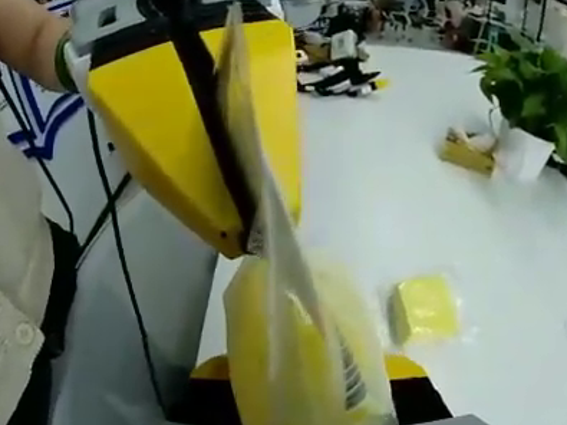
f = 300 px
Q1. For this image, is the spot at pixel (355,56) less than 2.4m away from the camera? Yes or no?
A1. yes

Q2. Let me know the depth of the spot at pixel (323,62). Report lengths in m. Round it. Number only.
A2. 1.07

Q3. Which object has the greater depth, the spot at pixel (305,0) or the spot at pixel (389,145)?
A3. spot at pixel (305,0)

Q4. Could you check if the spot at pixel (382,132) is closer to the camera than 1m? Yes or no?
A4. yes

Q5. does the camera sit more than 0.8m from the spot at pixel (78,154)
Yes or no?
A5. yes

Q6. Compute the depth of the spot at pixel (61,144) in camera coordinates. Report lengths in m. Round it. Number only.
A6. 1.22

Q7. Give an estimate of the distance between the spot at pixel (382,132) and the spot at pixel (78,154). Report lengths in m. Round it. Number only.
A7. 1.60

